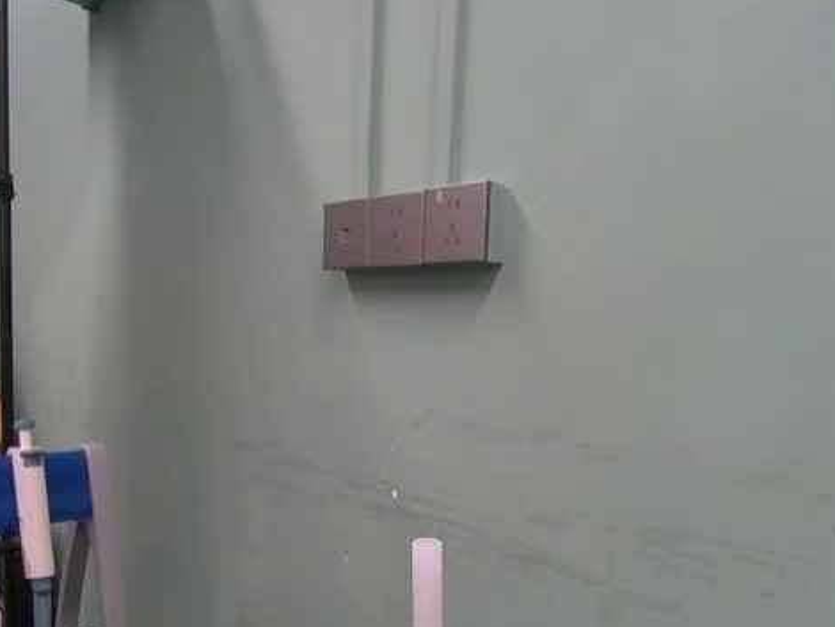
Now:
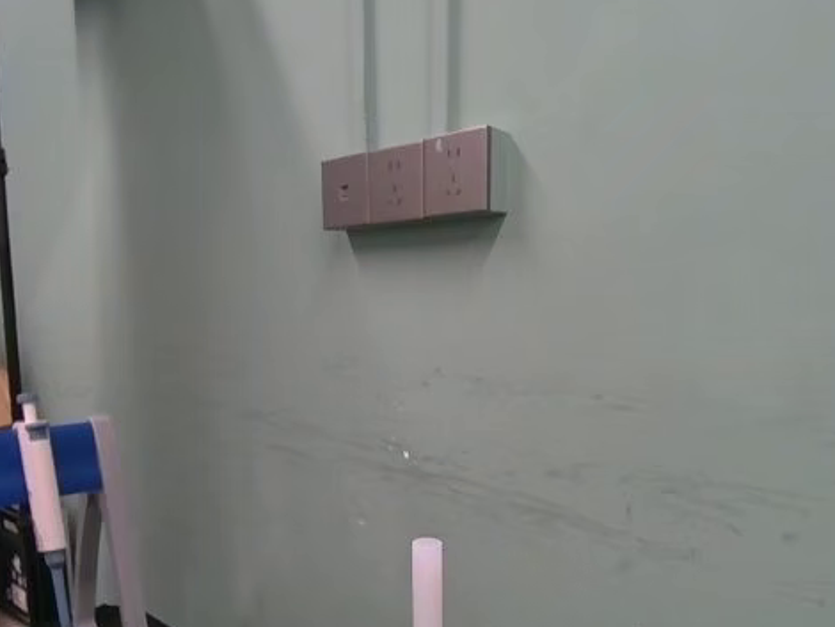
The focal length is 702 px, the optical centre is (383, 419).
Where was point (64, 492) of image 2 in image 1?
[54, 520]
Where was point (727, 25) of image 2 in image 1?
[718, 101]
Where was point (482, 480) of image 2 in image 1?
[468, 523]
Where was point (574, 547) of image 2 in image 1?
[557, 594]
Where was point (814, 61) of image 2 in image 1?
[799, 140]
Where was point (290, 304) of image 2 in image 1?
[286, 339]
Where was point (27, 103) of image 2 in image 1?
[35, 128]
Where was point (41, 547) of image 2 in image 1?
[29, 574]
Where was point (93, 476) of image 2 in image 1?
[84, 505]
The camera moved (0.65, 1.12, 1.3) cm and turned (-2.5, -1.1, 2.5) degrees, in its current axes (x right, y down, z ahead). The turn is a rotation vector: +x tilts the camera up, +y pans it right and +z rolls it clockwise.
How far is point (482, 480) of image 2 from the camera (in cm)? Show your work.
Same point in image 1: (468, 523)
Lens distortion: small
Without the rotation = (468, 523) rotated by (2.5, 1.1, -2.5) degrees = (485, 488)
Disparity in y = 488 - 480 = 8 px, too small to triangulate
Estimated depth ≈ 83.2 cm
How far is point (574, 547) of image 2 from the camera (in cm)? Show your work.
Same point in image 1: (557, 594)
Lens distortion: small
Without the rotation = (557, 594) rotated by (2.5, 1.1, -2.5) degrees = (576, 555)
Disparity in y = 555 - 547 = 8 px, too small to triangulate
Estimated depth ≈ 75.4 cm
